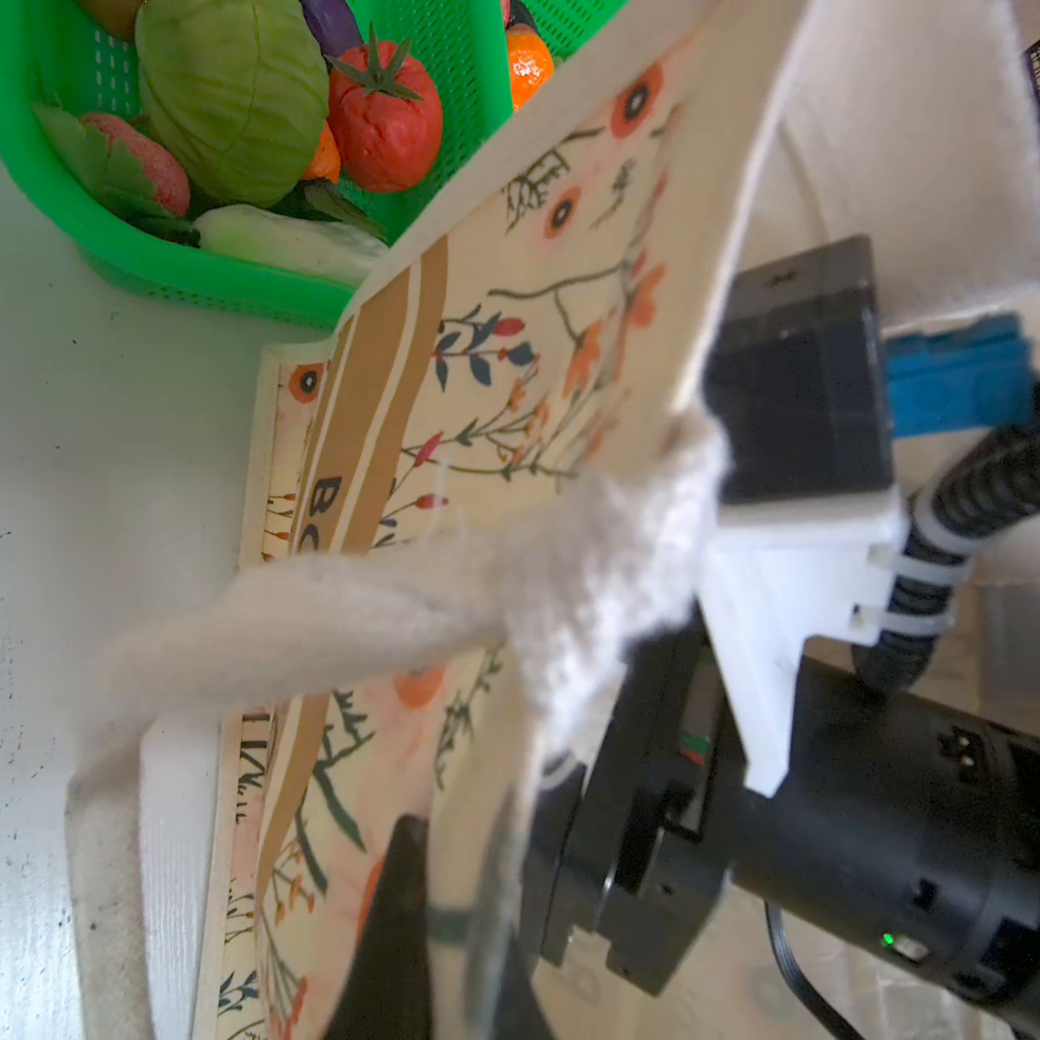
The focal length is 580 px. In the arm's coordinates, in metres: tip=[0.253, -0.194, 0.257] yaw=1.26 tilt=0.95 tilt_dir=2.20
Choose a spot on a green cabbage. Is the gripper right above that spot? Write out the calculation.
Green cabbage: at (236, 81)
Where the gripper would land: (104, 740)
Gap right in the image ≈ -0.002 m
Gap up in the image ≈ 0.270 m
Image right, in the arm's axes = (cos(yaw), sin(yaw)) = (cos(1.26), sin(1.26)) = (0.306, 0.952)
Image up, in the arm's axes = (-sin(yaw), cos(yaw)) = (-0.952, 0.306)
Move = gap right × image right + gap up × image up = -0.002 × (0.306, 0.952) + 0.270 × (-0.952, 0.306) = (-0.258, 0.081) m
Goal = tip + move = (0.253, -0.194) + (-0.258, 0.081) = (-0.005, -0.113) m
Length of the move = √((-0.258)² + 0.081²) = 0.270 m
Lined up (within 0.02 m)? 0.270 ≥ 0.02, so no
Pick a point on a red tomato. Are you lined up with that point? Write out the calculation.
Red tomato: at (386, 102)
Where the gripper would land: (104, 740)
Gap right in the image ≈ 0.087 m
Gap up in the image ≈ 0.331 m
Image right, in the arm's axes = (cos(yaw), sin(yaw)) = (cos(1.26), sin(1.26)) = (0.306, 0.952)
Image up, in the arm's axes = (-sin(yaw), cos(yaw)) = (-0.952, 0.306)
Move = gap right × image right + gap up × image up = 0.087 × (0.306, 0.952) + 0.331 × (-0.952, 0.306) = (-0.288, 0.184) m
Goal = tip + move = (0.253, -0.194) + (-0.288, 0.184) = (-0.035, -0.010) m
Length of the move = √((-0.288)² + 0.184²) = 0.342 m
Lined up (within 0.02 m)? 0.342 ≥ 0.02, so no
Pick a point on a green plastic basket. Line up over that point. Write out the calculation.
Green plastic basket: at (16, 34)
Where the gripper would land: (104, 740)
Gap right in the image ≈ -0.078 m
Gap up in the image ≈ 0.236 m
Image right, in the arm's axes = (cos(yaw), sin(yaw)) = (cos(1.26), sin(1.26)) = (0.306, 0.952)
Image up, in the arm's axes = (-sin(yaw), cos(yaw)) = (-0.952, 0.306)
Move = gap right × image right + gap up × image up = -0.078 × (0.306, 0.952) + 0.236 × (-0.952, 0.306) = (-0.249, -0.002) m
Goal = tip + move = (0.253, -0.194) + (-0.249, -0.002) = (0.004, -0.196) m
Length of the move = √((-0.249)² + (-0.002)²) = 0.249 m
Lined up to begin with (within 0.02 m)? 0.249 ≥ 0.02, so no
